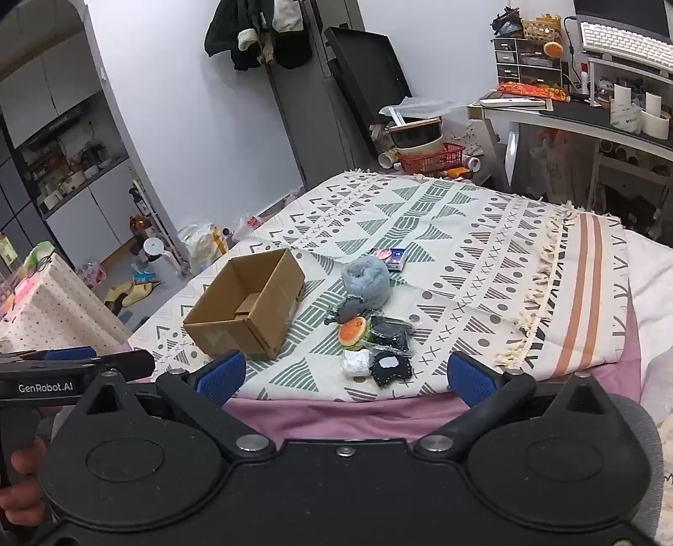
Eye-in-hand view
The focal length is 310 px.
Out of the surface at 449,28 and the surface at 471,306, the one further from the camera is the surface at 449,28.
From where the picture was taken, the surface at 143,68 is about 102.1 centimeters away.
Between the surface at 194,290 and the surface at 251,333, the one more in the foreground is the surface at 251,333.
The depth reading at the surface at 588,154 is 69.7 centimeters.
